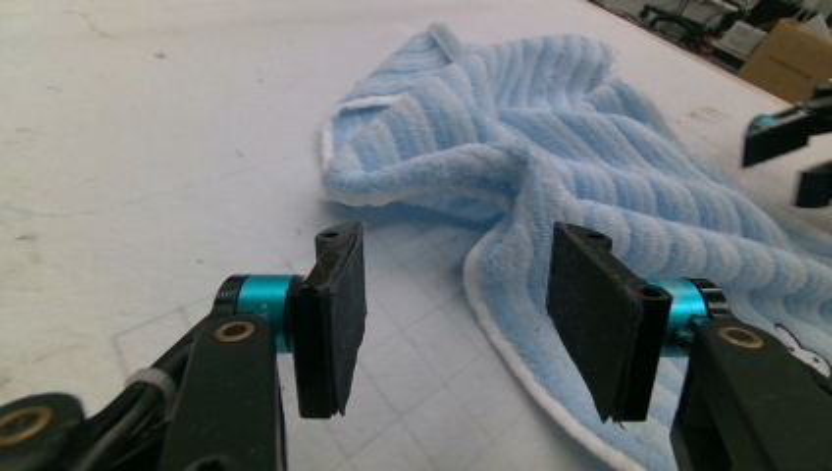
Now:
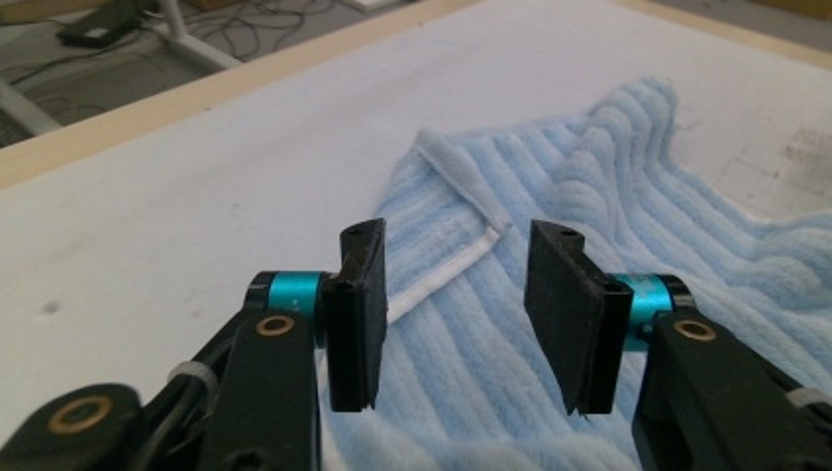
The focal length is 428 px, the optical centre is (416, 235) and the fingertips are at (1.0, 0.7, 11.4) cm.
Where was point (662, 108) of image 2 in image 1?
[596, 53]
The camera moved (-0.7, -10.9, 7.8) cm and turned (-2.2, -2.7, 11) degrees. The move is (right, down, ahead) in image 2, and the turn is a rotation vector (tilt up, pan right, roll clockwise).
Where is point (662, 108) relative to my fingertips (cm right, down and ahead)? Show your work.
In image 1: (596, 53)
Lens distortion: small
With the camera's turn undone = (596, 53) rotated by (2.2, 2.7, -11) degrees = (582, -5)
Parallax in y = -5 - 108 = -113 px
Pixels from centre = -5 - 235 = -240 px
Depth = (focal length × move down - pixels from centre × move ahead) / parallax = (428 × (-10.9) - (-240) × 7.8) / (-113) = (-4665.2 - (-1872)) / (-113) = -2793.2 / (-113) = 24.7 cm
Right of the camera ≈ 14.3 cm
Down from the camera ≈ -7.4 cm
Offset = (right, down, depth) - fingertips = (14.3, -7.4, 24.7) - (1.0, 0.7, 11.4) = (13.3, -8.1, 13.3) cm
Between the fingers? no
